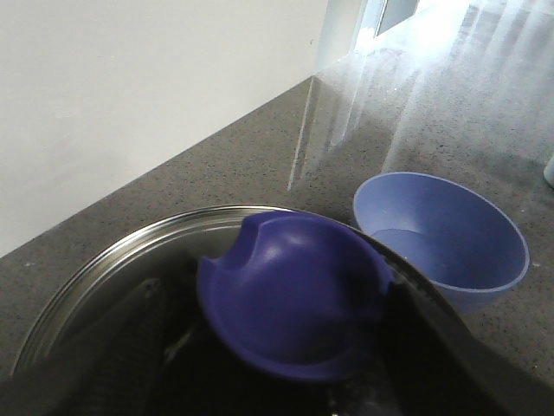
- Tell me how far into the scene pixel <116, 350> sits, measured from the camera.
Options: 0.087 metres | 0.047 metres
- 0.087 metres
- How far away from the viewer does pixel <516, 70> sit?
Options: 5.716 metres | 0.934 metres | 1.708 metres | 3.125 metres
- 0.934 metres
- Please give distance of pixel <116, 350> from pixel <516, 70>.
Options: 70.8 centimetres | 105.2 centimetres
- 105.2 centimetres
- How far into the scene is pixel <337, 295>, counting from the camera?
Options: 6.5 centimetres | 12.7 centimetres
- 12.7 centimetres
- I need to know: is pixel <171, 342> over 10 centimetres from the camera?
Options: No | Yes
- Yes
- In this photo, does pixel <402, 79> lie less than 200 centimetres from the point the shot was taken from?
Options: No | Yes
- Yes
